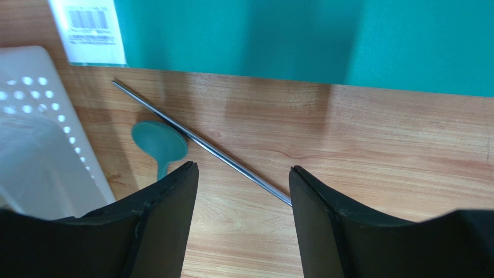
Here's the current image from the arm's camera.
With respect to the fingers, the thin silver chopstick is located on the left.
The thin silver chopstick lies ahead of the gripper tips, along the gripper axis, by 2.9 cm.
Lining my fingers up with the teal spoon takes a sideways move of 6.1 cm left.
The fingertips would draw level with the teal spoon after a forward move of 2.9 cm.
